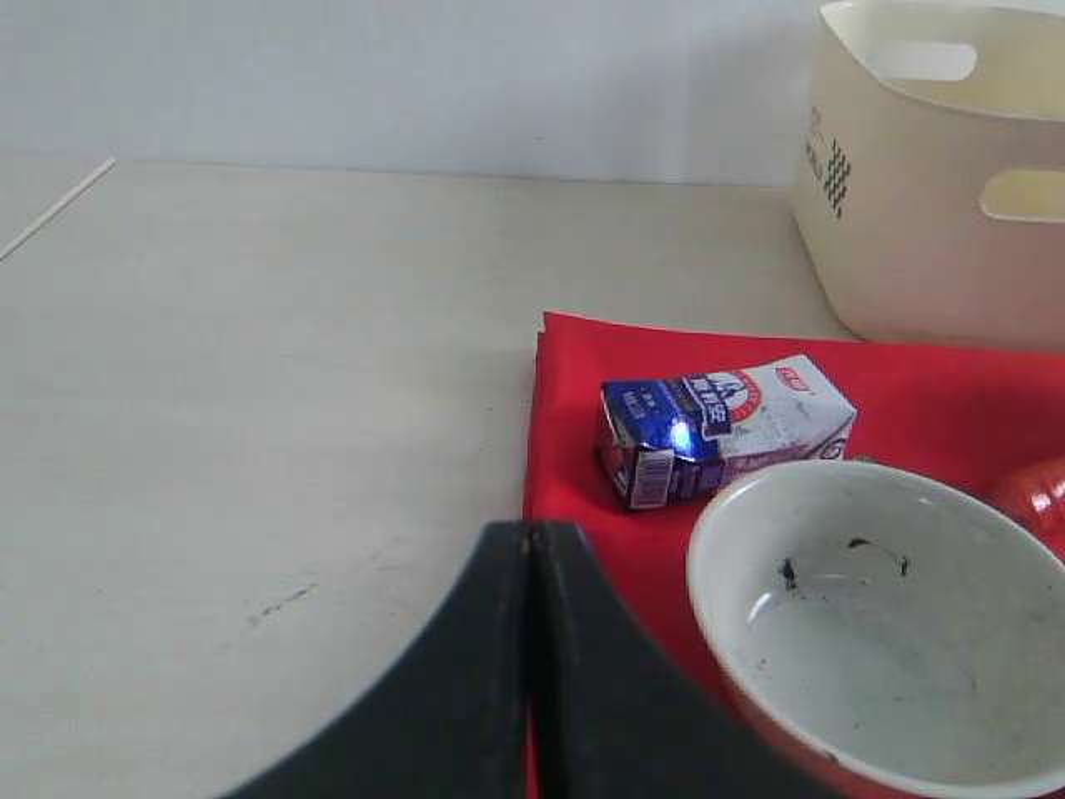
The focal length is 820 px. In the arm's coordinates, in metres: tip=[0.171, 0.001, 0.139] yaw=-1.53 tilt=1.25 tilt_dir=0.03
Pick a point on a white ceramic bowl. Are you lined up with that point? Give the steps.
White ceramic bowl: pixel (874, 618)
Spot straight below the gripper: below the image
Gap right in the image ≈ 0.131 m
Gap up in the image ≈ 0.108 m
Image right, in the arm's axes = (cos(yaw), sin(yaw)) = (cos(-1.53), sin(-1.53)) = (0.041, -0.999)
Image up, in the arm's axes = (-sin(yaw), cos(yaw)) = (0.999, 0.041)
Move = gap right · image right + gap up · image up = 0.131 · (0.041, -0.999) + 0.108 · (0.999, 0.041) = (0.113, -0.126) m
Goal = tip + move = (0.171, 0.001) + (0.113, -0.126) = (0.284, -0.125) m
Length of the move = √(0.113² + (-0.126)²) = 0.169 m
Lined up (within 0.02 m)? 0.169 ≥ 0.02, so no
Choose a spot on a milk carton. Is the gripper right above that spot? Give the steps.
Milk carton: pixel (724, 430)
Spot straight below the gripper: below the image
Gap right in the image ≈ 0.083 m
Gap up in the image ≈ 0.178 m
Image right, in the arm's axes = (cos(yaw), sin(yaw)) = (cos(-1.53), sin(-1.53)) = (0.041, -0.999)
Image up, in the arm's axes = (-sin(yaw), cos(yaw)) = (0.999, 0.041)
Move = gap right · image right + gap up · image up = 0.083 · (0.041, -0.999) + 0.178 · (0.999, 0.041) = (0.181, -0.076) m
Goal = tip + move = (0.171, 0.001) + (0.181, -0.076) = (0.352, -0.075) m
Length of the move = √(0.181² + (-0.076)²) = 0.196 m
Lined up (within 0.02 m)? 0.196 ≥ 0.02, so no
